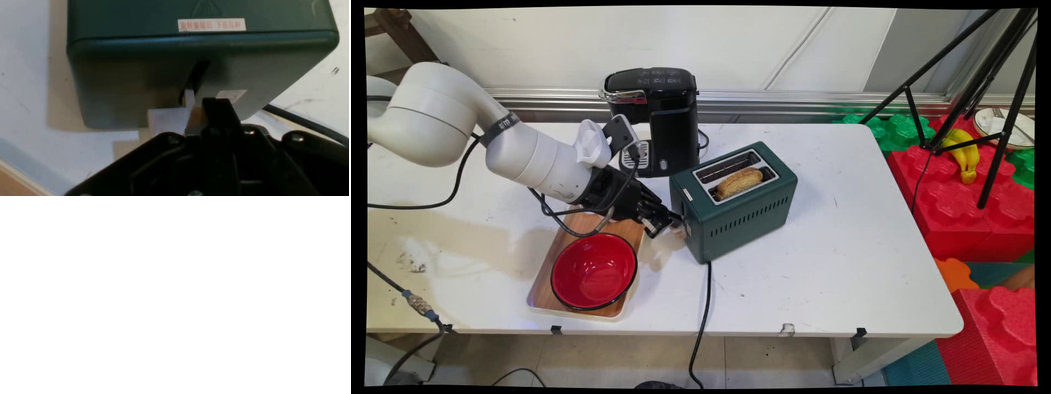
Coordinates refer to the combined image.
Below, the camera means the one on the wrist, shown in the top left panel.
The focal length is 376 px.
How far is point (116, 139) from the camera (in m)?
0.305
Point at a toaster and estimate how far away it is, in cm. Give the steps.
Position in the image: (199, 29)
Endpoints: (68, 17), (333, 17)
Span in the image = 333 - 68 = 265 px
Real span ≈ 12.3 cm
Depth = focal length × real span / span in the image = 376 × 12.3 / 265 = 17.5 cm
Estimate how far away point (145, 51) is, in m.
0.165
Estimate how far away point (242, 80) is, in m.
0.208
